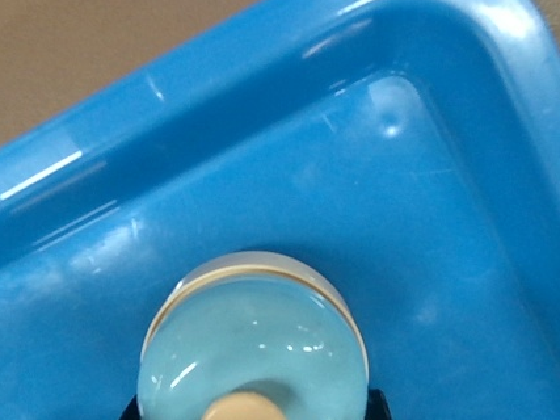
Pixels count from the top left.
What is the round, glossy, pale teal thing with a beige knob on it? It looks like a lid with a knob, sitting on a round container.
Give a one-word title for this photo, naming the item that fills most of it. Tray
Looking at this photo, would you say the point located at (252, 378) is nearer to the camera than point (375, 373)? Yes
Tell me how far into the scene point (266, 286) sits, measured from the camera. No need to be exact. It's about 11 cm away.
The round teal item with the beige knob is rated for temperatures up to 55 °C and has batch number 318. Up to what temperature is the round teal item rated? The round teal item is rated up to 55 °C.
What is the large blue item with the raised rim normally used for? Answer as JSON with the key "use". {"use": "holding or carrying things"}
